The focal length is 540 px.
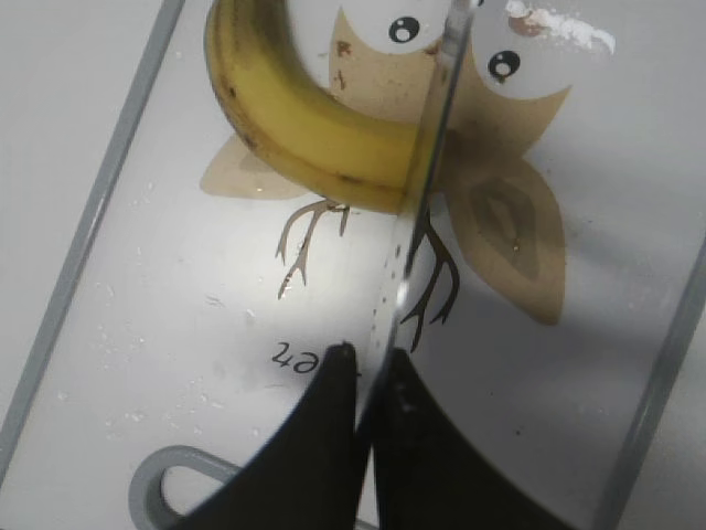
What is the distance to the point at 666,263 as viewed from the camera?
19.4 centimetres

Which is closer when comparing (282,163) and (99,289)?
(282,163)

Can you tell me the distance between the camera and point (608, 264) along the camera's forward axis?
0.195m

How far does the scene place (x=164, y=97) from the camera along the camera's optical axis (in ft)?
0.683

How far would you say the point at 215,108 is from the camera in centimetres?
20.6

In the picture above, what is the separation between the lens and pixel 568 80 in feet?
0.642

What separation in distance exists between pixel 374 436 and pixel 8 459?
188 millimetres

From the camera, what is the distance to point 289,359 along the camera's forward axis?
0.673ft

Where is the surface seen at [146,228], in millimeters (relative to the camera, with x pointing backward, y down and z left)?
(-209, -7, 81)

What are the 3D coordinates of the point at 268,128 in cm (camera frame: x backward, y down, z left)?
(-17.2, -3.8, 2.8)

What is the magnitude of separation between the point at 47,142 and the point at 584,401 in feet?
0.742

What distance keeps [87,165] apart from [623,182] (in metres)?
0.202

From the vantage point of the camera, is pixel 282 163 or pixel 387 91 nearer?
pixel 282 163

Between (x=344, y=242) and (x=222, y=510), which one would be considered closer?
(x=222, y=510)

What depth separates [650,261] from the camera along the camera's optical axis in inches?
7.66

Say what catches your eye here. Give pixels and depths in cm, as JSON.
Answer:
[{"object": "banana", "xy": [299, 110], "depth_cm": 17.1}]

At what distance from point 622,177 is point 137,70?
0.185m

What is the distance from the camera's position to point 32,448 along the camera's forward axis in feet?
0.702
